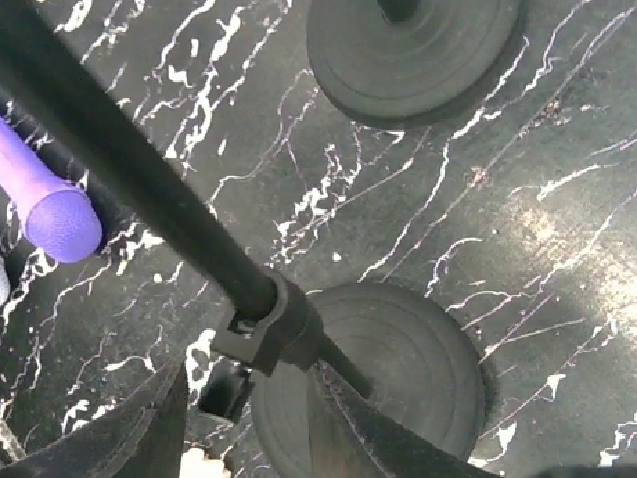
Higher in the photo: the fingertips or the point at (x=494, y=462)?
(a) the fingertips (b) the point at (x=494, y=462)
(a) the fingertips

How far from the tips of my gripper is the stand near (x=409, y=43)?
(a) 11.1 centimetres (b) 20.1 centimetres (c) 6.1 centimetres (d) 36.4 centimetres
(b) 20.1 centimetres

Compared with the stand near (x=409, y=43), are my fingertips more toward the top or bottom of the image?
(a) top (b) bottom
(b) bottom

